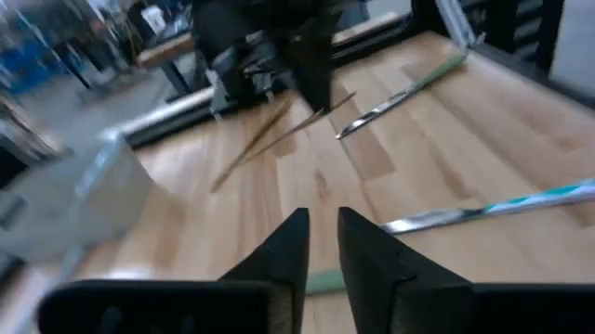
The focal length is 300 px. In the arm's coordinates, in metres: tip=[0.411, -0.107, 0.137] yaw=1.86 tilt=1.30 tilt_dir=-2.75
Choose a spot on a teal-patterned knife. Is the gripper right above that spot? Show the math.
Teal-patterned knife: at (575, 193)
Going straight down, the gripper lands: below the picture
Gap right in the picture ≈ 0.160 m
Gap up in the picture ≈ 0.093 m
Picture right, in the arm's axes = (cos(yaw), sin(yaw)) = (cos(1.86), sin(1.86)) = (-0.285, 0.958)
Picture up, in the arm's axes = (-sin(yaw), cos(yaw)) = (-0.958, -0.285)
Move = gap right × picture right + gap up × picture up = 0.160 × (-0.285, 0.958) + 0.093 × (-0.958, -0.285) = (-0.135, 0.127) m
Target = tip + move = (0.411, -0.107) + (-0.135, 0.127) = (0.276, 0.020) m
Distance to move = √((-0.135)² + 0.127²) = 0.185 m
Lined up (within 0.02 m)? 0.185 ≥ 0.02, so no
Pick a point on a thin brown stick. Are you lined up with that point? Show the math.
Thin brown stick: at (288, 100)
Going straight down, the gripper lands: below the picture
Gap right in the picture ≈ -0.076 m
Gap up in the picture ≈ 0.418 m
Picture right, in the arm's axes = (cos(yaw), sin(yaw)) = (cos(1.86), sin(1.86)) = (-0.285, 0.958)
Picture up, in the arm's axes = (-sin(yaw), cos(yaw)) = (-0.958, -0.285)
Move = gap right × picture right + gap up × picture up = -0.076 × (-0.285, 0.958) + 0.418 × (-0.958, -0.285) = (-0.379, -0.192) m
Target = tip + move = (0.411, -0.107) + (-0.379, -0.192) = (0.032, -0.299) m
Distance to move = √((-0.379)² + (-0.192)²) = 0.425 m
Lined up (within 0.02 m)? 0.425 ≥ 0.02, so no
